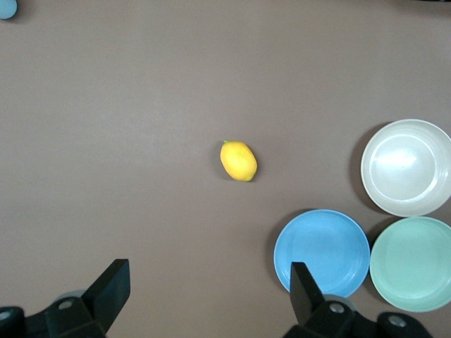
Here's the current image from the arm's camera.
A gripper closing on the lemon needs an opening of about 6.7 cm.
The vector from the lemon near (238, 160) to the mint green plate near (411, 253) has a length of 41.9 cm.
